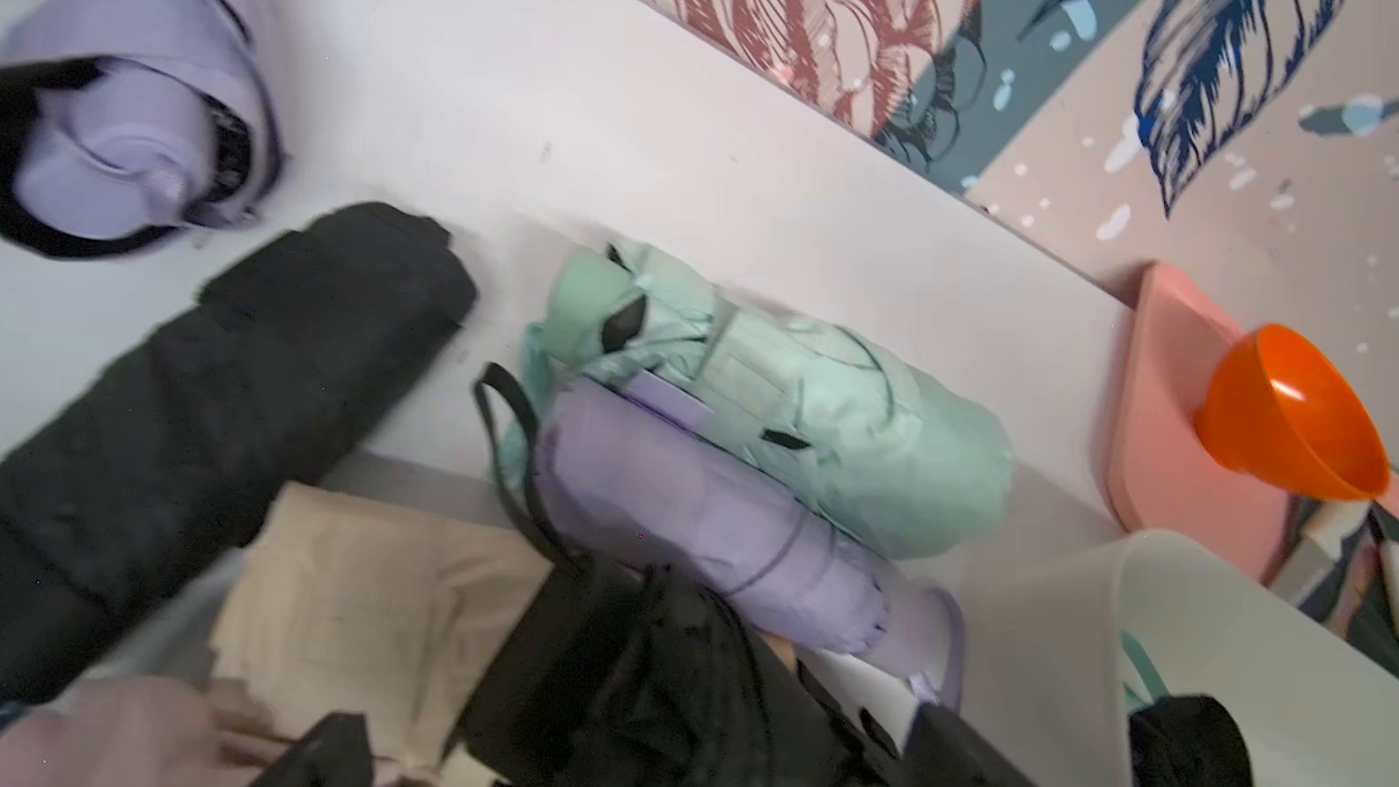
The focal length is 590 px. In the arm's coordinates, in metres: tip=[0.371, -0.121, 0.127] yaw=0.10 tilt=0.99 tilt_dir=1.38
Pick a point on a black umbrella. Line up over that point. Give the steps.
Black umbrella: pixel (656, 786)
Going straight down, the gripper lands at: (571, 728)
Gap right in the picture ~ 0.018 m
Gap up in the picture ~ -0.011 m
Picture right, in the arm's axes = (cos(yaw), sin(yaw)) = (cos(0.10), sin(0.10)) = (0.995, 0.100)
Picture up, in the arm's axes = (-sin(yaw), cos(yaw)) = (-0.100, 0.995)
Move = gap right * picture right + gap up * picture up = 0.018 * (0.995, 0.100) + (-0.011) * (-0.100, 0.995) = (0.019, -0.009) m
Target = tip + move = (0.371, -0.121) + (0.019, -0.009) = (0.390, -0.130) m
Length of the move = sqrt(0.019**2 + (-0.009)**2) = 0.021 m
Lined up before the move (within 0.02 m)? 0.021 >= 0.02, so no
